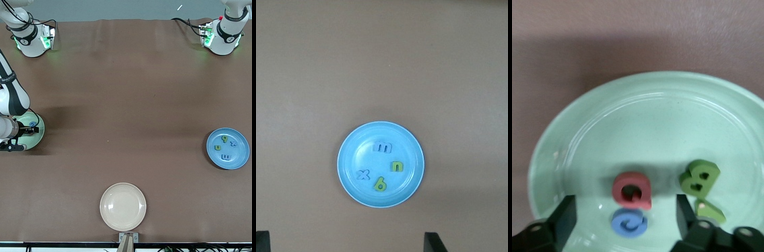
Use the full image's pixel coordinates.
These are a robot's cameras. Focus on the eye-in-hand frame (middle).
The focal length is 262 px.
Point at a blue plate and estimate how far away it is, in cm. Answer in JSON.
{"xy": [354, 155], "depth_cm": 62.0}
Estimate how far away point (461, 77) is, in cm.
62.0
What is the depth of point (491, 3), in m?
0.62
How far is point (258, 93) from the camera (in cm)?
62.6
